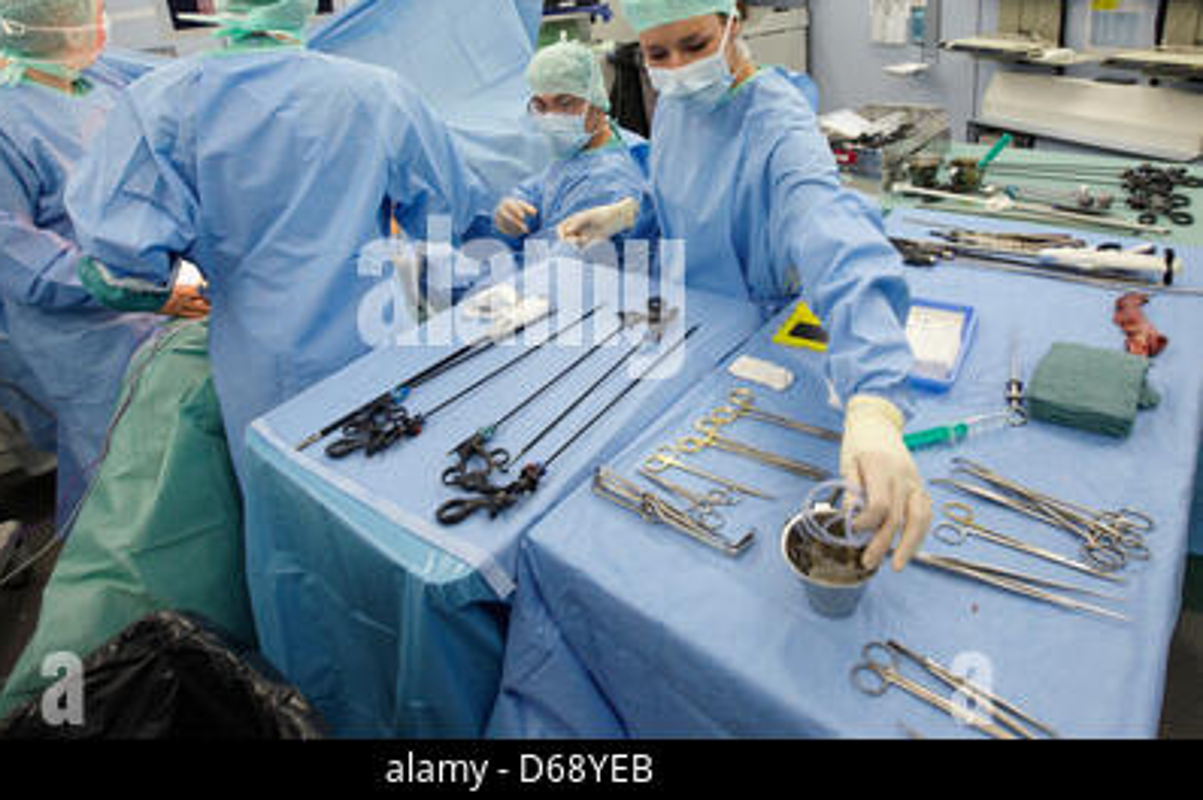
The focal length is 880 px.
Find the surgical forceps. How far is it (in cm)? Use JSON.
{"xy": [1016, 583], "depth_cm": 84.7}
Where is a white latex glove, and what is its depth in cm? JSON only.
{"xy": [883, 480], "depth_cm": 84.0}
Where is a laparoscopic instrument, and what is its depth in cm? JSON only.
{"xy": [419, 422], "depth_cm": 117.5}
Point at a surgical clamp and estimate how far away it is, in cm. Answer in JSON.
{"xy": [977, 692], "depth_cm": 75.7}
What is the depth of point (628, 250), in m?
1.62
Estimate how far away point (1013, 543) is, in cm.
88.8
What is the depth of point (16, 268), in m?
1.62
